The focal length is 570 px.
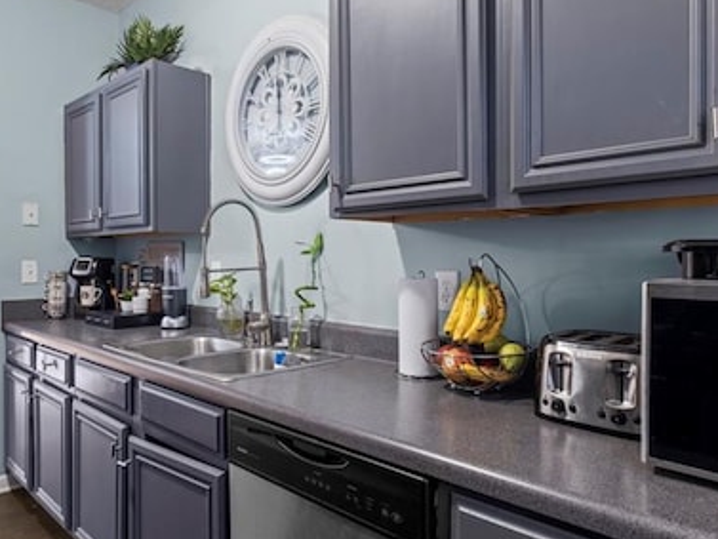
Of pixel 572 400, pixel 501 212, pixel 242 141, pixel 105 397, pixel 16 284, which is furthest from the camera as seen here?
pixel 16 284

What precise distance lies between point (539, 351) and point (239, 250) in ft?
4.91

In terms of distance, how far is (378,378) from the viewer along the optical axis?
166cm

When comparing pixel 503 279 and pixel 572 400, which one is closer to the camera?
pixel 572 400

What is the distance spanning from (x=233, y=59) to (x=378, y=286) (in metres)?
1.27

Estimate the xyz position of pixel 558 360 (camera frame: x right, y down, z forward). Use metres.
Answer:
(0.39, 0.18, 1.23)

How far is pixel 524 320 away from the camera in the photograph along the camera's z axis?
1.61 metres

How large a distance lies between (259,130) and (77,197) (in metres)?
1.28

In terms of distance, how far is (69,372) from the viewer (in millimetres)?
2164

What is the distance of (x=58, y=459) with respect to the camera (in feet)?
7.43

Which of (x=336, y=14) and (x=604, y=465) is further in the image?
(x=336, y=14)

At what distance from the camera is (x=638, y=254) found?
1.40 m

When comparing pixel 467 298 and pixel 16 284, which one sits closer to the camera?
pixel 467 298

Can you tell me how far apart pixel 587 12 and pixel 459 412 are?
85cm

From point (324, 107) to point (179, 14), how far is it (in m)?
1.26

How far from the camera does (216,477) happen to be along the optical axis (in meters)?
1.50

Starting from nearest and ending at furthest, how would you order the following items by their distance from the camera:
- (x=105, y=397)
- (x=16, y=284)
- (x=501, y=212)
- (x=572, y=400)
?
(x=572, y=400) < (x=501, y=212) < (x=105, y=397) < (x=16, y=284)

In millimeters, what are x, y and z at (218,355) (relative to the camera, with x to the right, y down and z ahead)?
(-517, 309, 2055)

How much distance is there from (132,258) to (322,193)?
5.04 feet

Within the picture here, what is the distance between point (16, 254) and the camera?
9.37 ft

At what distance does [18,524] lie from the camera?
99.2 inches

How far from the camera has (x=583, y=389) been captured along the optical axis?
1.19m

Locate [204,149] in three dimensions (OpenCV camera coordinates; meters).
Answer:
(-0.72, -0.56, 2.57)
